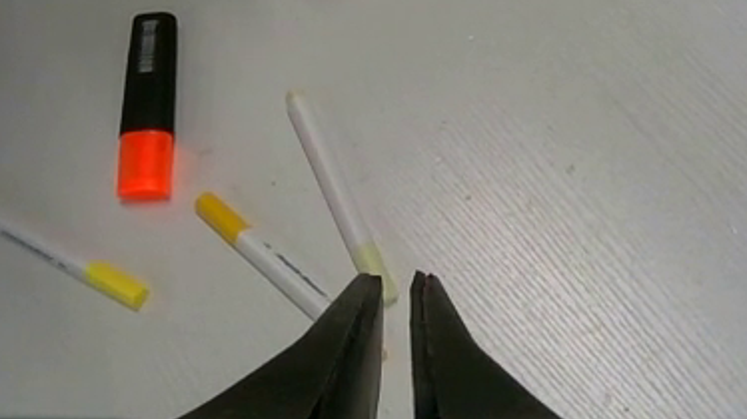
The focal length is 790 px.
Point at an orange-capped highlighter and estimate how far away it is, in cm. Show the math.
Pixel: (146, 126)
Edges: (123, 105), (175, 108)
Span in pixels = √((175 - 123)² + (108 - 105)²) = 52 px
Real span ≈ 2.6 cm
Distance from the camera = focal length × real span / span in pixels = 790 × 2.6 / 52 = 39.5 cm
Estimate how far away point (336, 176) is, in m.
0.39
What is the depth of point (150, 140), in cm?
39.2
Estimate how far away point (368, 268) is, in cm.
37.5
